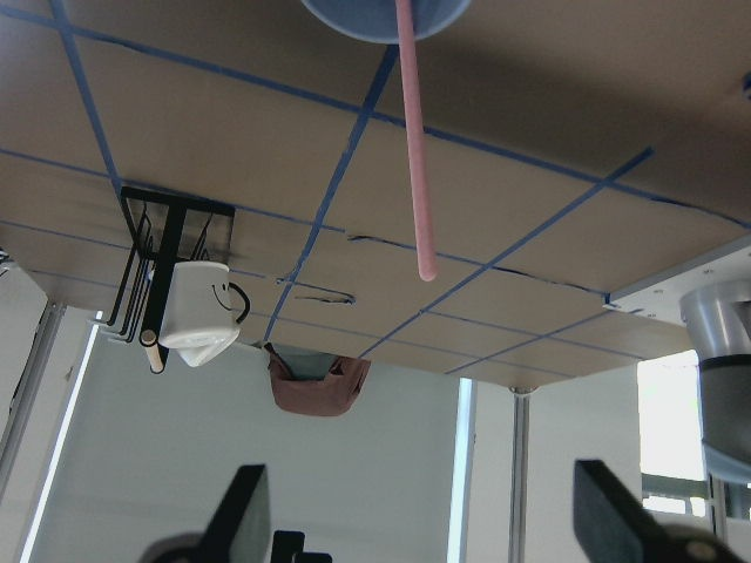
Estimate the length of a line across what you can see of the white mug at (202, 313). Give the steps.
Actual span ≈ 9.7 cm
Edge pixels: (165, 305), (240, 322)
Apparent span = sqrt((240 - 165)^2 + (322 - 305)^2) = 77 px
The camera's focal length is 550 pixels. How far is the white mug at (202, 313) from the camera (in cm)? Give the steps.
Depth = focal length * actual span / apparent span = 550 * 9.7 / 77 = 69.3 cm
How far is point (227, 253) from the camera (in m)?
0.81
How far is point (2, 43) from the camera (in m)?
0.44
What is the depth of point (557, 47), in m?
0.38
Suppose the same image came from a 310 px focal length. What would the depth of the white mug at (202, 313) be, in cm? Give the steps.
Depth = focal length * actual span / apparent span = 310 * 9.7 / 77 = 39.1 cm
